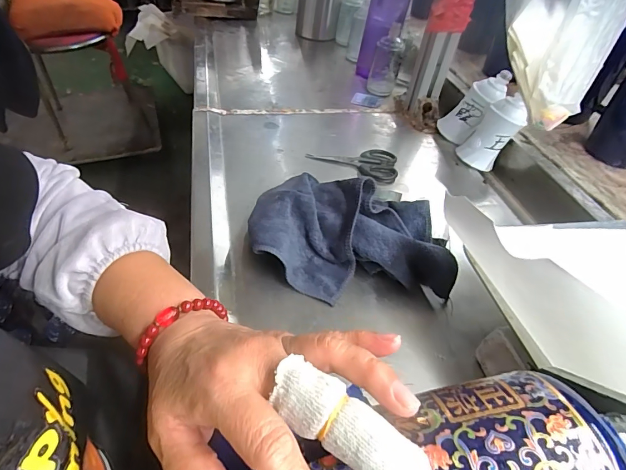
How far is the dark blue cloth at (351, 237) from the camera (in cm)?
42.0
